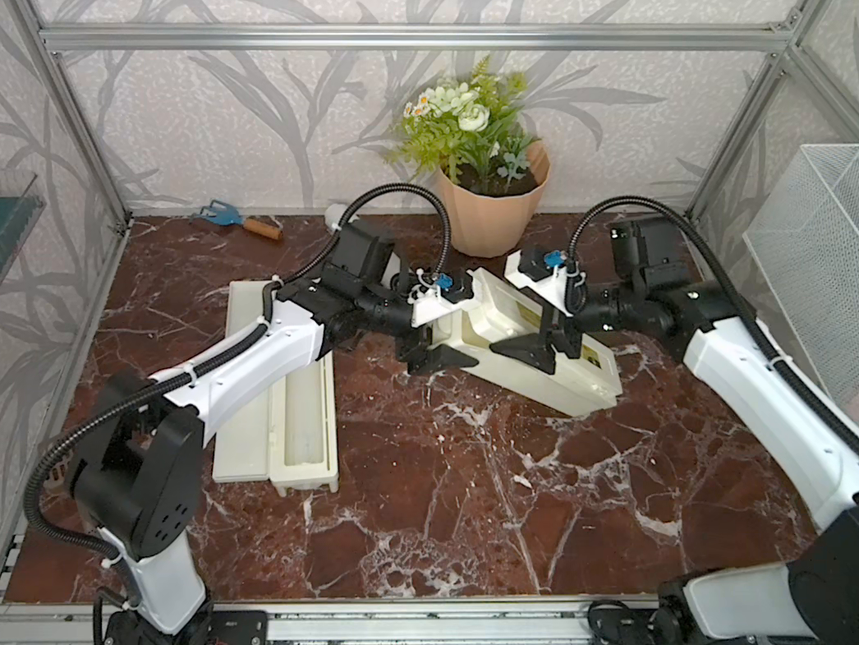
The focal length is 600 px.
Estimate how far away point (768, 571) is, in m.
0.539
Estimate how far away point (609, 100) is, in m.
1.081
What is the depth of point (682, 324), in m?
0.562
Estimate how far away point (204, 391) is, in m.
0.500
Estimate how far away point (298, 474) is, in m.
0.818
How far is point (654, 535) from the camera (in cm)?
83.9
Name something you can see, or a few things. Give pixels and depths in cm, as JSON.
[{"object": "blue garden trowel", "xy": [215, 212], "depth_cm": 124.4}]
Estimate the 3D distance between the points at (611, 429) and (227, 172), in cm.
83.4
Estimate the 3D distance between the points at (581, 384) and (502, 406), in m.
0.155
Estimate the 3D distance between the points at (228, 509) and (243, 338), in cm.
41.4
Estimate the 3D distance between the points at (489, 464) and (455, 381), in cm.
14.5
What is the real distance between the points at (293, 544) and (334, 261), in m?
0.418
